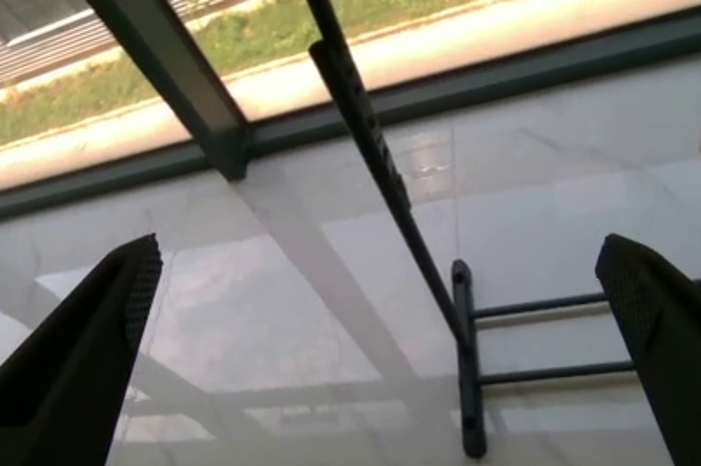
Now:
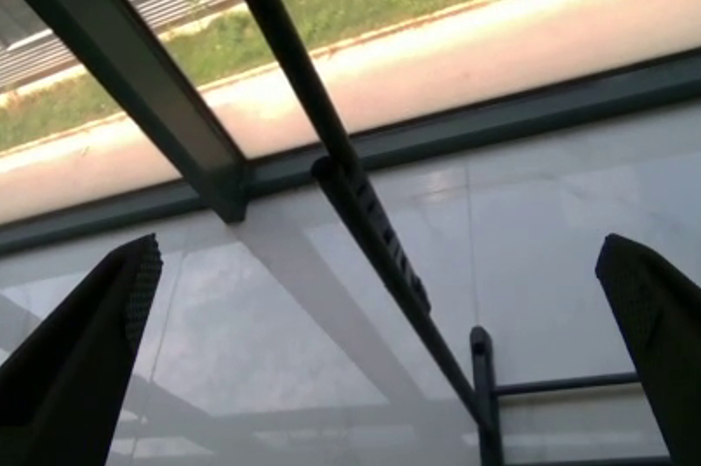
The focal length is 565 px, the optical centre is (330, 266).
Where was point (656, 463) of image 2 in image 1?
[617, 368]
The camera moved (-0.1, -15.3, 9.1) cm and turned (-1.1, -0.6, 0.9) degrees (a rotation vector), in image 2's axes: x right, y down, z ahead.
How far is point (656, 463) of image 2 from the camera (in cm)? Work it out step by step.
Match in image 1: (617, 368)
Lens distortion: small
Without the rotation = (617, 368) rotated by (1.1, 0.6, -0.9) degrees = (625, 353)
Disparity in y = 353 - 463 = -110 px
Pixels from centre = 353 - 266 = 87 px
Depth = (focal length * move down - pixels from centre * move ahead) / disparity = (565 * (-15.3) - 87 * 9.1) / (-110) = (-8644.5 - 791.7) / (-110) = -9436.2 / (-110) = 85.8 cm
